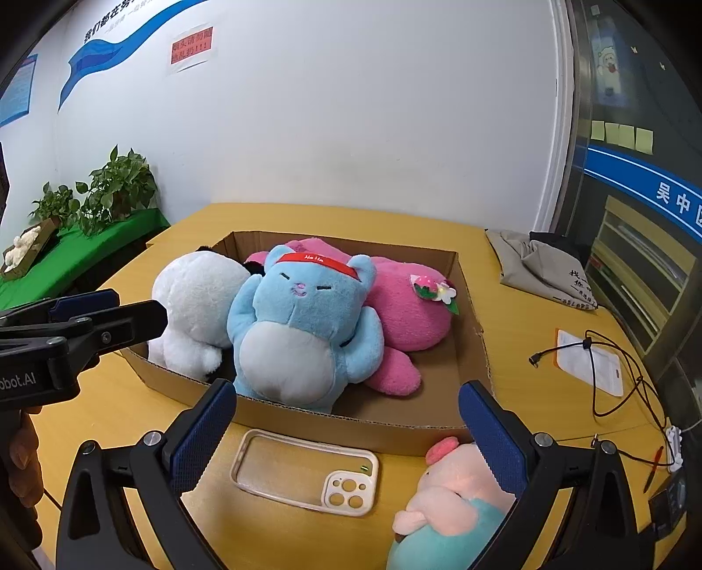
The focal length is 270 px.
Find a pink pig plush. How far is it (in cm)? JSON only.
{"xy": [415, 323], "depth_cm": 33.4}
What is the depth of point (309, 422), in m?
0.23
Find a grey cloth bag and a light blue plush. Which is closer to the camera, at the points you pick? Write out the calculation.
Grey cloth bag: at (537, 268), depth ≈ 53.7 cm
Light blue plush: at (330, 311), depth ≈ 25.6 cm
Compare the depths: 25.6 < 53.7
Closer: light blue plush
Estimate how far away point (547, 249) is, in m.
0.61
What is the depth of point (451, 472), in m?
0.17
